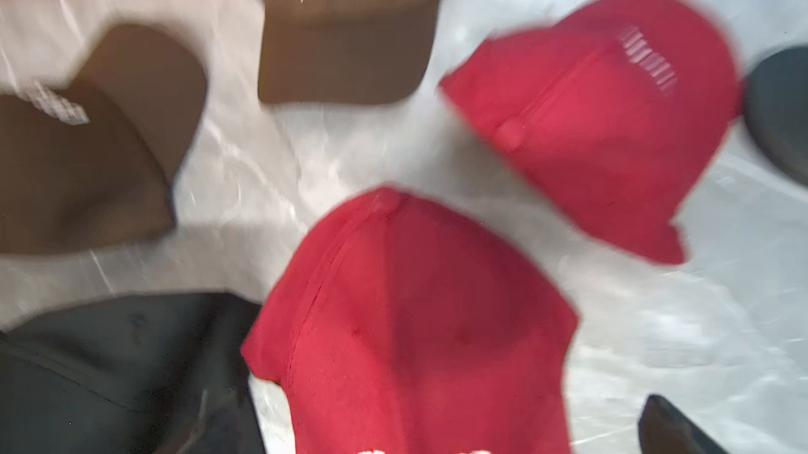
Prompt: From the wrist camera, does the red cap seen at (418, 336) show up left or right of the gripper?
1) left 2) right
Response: 1)

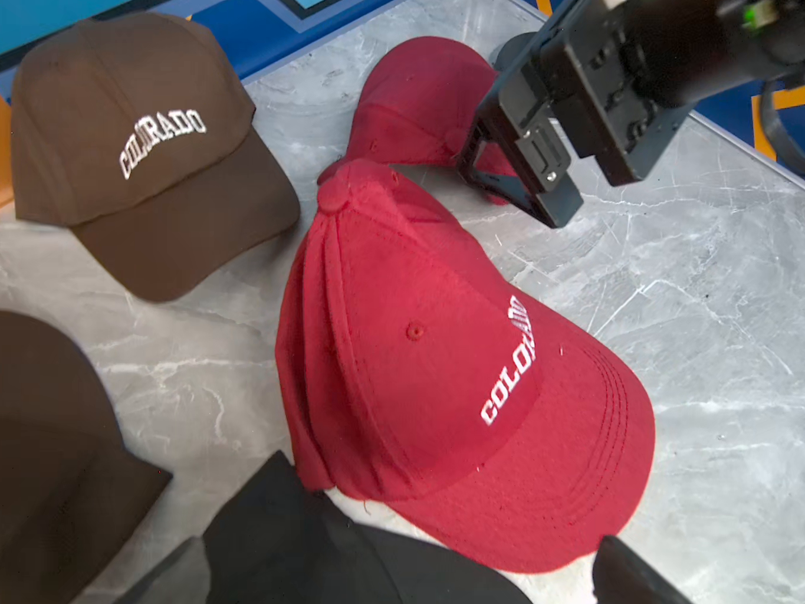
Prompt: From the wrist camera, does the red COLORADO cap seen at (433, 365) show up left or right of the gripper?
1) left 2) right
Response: 2)

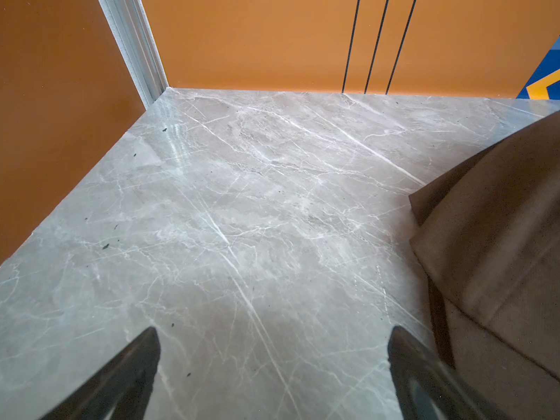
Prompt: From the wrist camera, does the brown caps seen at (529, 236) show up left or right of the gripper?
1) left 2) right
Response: 2)

